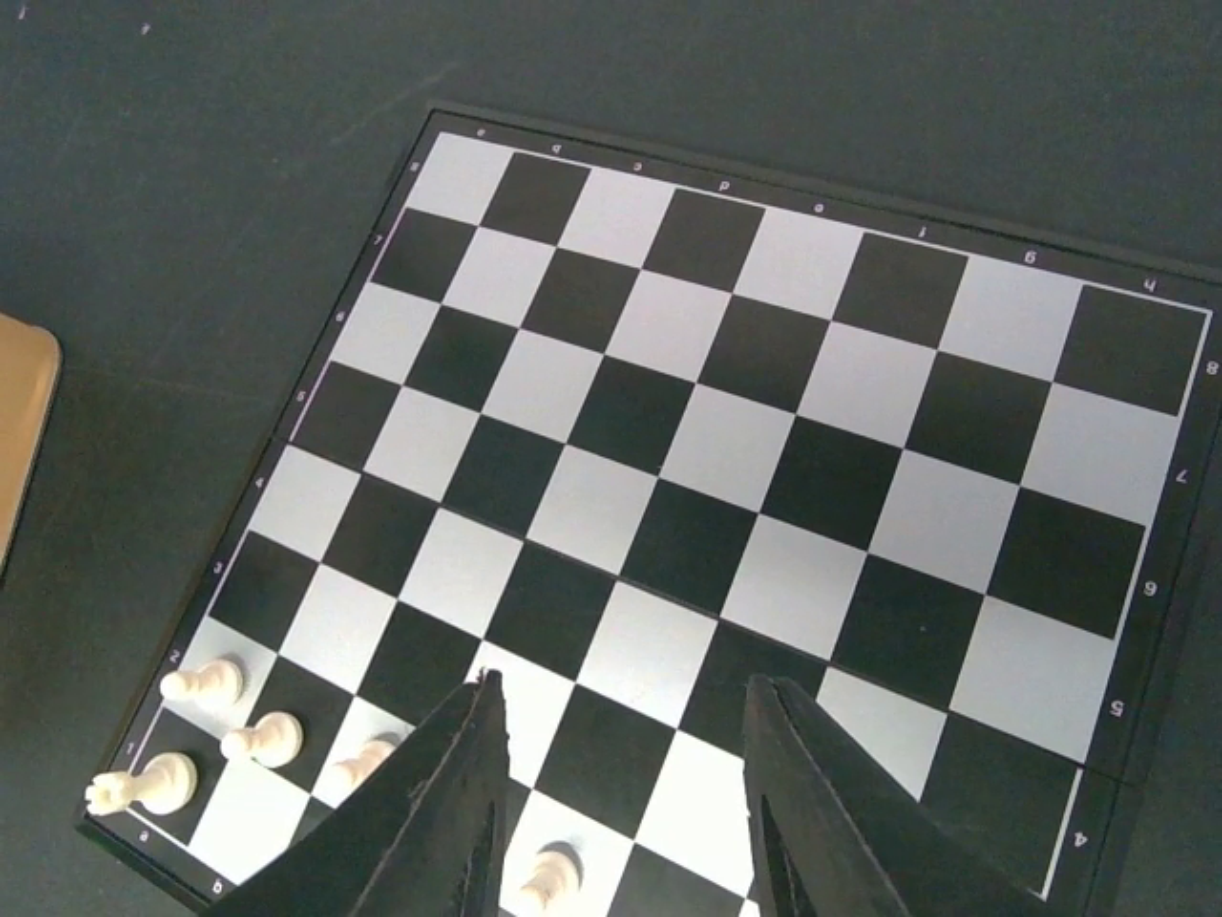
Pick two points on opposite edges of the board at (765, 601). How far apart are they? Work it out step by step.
Real size ≈ 27.4 cm
Edges: (247, 487), (1155, 687)
Size in the image = √((1155 − 247)² + (687 − 487)²) = 930 px
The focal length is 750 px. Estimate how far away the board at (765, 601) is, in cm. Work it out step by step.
Depth = focal length × real size / size in the image = 750 × 27.4 / 930 = 22.1 cm
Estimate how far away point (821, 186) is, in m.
0.238
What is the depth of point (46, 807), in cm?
26.0
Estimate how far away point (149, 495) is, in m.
0.285
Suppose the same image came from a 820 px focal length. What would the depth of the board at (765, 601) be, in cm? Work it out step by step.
Depth = focal length × real size / size in the image = 820 × 27.4 / 930 = 24.2 cm
